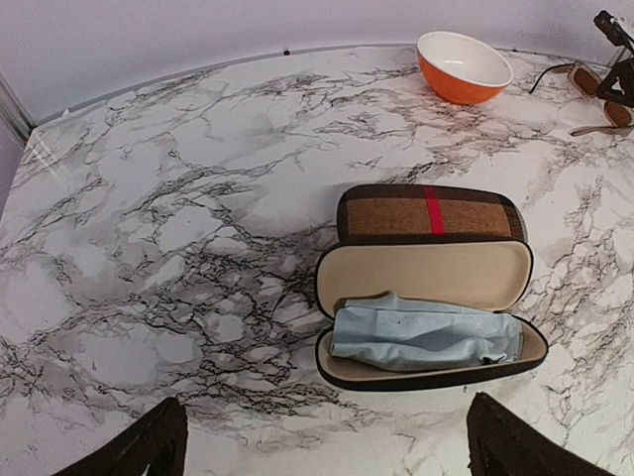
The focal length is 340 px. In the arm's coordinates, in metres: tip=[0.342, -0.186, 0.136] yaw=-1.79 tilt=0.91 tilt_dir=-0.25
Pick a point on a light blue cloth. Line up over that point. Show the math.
Light blue cloth: at (390, 332)
Spot straight below the gripper: (321, 412)
Error right in the picture ≈ 0.047 m
Error up in the picture ≈ 0.051 m
Picture right, in the arm's axes = (cos(yaw), sin(yaw)) = (cos(-1.79), sin(-1.79)) = (-0.217, -0.976)
Picture up, in the arm's axes = (-sin(yaw), cos(yaw)) = (0.976, -0.217)
Move = error right × picture right + error up × picture up = 0.047 × (-0.217, -0.976) + 0.051 × (0.976, -0.217) = (0.040, -0.057) m
Goal = tip + move = (0.342, -0.186) + (0.040, -0.057) = (0.382, -0.243) m
Distance to move = √(0.040² + (-0.057)²) = 0.070 m
Lined up already (within 0.02 m)? 0.070 ≥ 0.02, so no
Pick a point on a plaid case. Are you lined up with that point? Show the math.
Plaid case: at (377, 212)
Spot straight below the gripper: (321, 412)
Error right in the picture ≈ 0.040 m
Error up in the picture ≈ 0.132 m
Picture right, in the arm's axes = (cos(yaw), sin(yaw)) = (cos(-1.79), sin(-1.79)) = (-0.217, -0.976)
Picture up, in the arm's axes = (-sin(yaw), cos(yaw)) = (0.976, -0.217)
Move = error right × picture right + error up × picture up = 0.040 × (-0.217, -0.976) + 0.132 × (0.976, -0.217) = (0.120, -0.068) m
Goal = tip + move = (0.342, -0.186) + (0.120, -0.068) = (0.462, -0.254) m
Distance to move = √(0.120² + (-0.068)²) = 0.138 m
Lined up (within 0.02 m)? 0.138 ≥ 0.02, so no
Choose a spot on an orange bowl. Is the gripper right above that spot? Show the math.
Orange bowl: at (466, 71)
Spot straight below the gripper: (321, 412)
Error right in the picture ≈ 0.185 m
Error up in the picture ≈ 0.360 m
Picture right, in the arm's axes = (cos(yaw), sin(yaw)) = (cos(-1.79), sin(-1.79)) = (-0.217, -0.976)
Picture up, in the arm's axes = (-sin(yaw), cos(yaw)) = (0.976, -0.217)
Move = error right × picture right + error up × picture up = 0.185 × (-0.217, -0.976) + 0.360 × (0.976, -0.217) = (0.311, -0.259) m
Goal = tip + move = (0.342, -0.186) + (0.311, -0.259) = (0.653, -0.445) m
Distance to move = √(0.311² + (-0.259)²) = 0.405 m
Lined up (within 0.02 m)? 0.405 ≥ 0.02, so no
